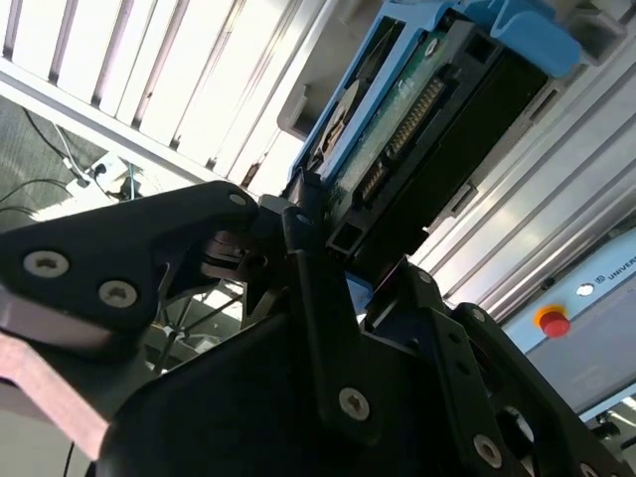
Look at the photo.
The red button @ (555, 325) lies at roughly 0.438 m from the camera.
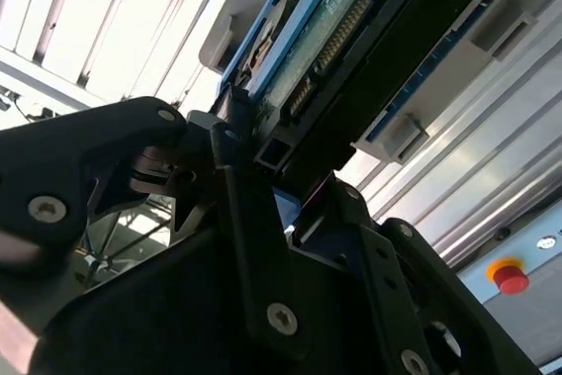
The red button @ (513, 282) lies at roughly 0.386 m from the camera.
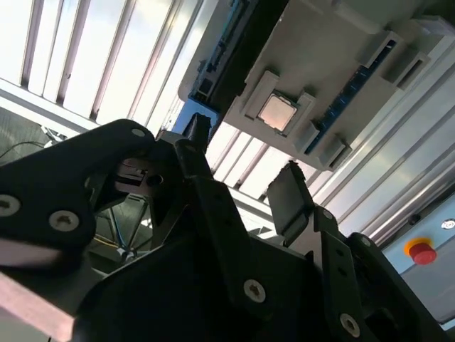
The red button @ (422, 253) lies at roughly 0.366 m from the camera.
